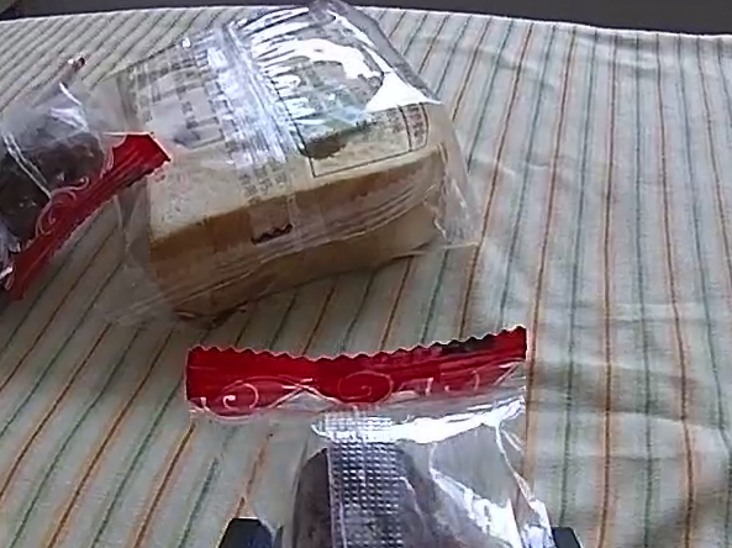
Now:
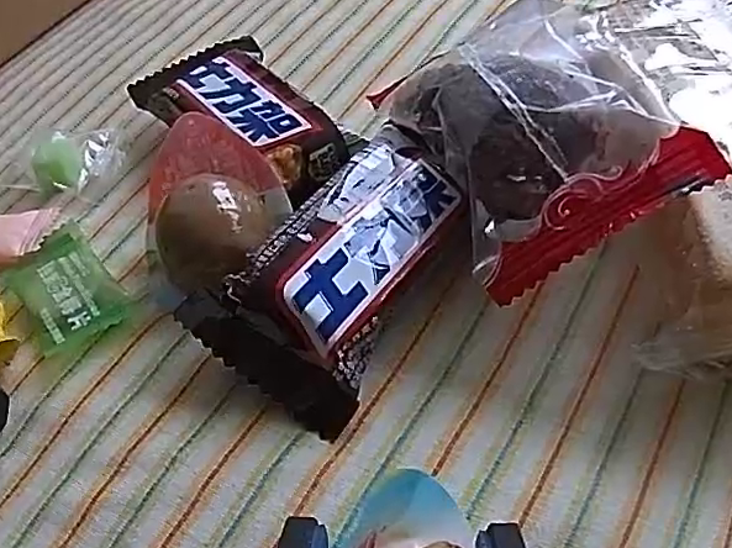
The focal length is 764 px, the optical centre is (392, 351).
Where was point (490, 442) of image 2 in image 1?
[11, 402]
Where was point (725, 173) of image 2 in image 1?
[162, 161]
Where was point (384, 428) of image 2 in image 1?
out of view
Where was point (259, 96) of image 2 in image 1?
out of view
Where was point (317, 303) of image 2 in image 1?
out of view
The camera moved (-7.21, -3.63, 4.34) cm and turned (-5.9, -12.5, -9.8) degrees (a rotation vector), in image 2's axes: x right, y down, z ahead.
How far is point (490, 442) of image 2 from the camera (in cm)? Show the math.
In image 1: (11, 402)
Lens distortion: too large to triangulate
Estimated depth ≈ 14.3 cm
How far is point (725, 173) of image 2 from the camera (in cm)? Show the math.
In image 1: (162, 161)
Lens distortion: too large to triangulate
Estimated depth ≈ 13.6 cm
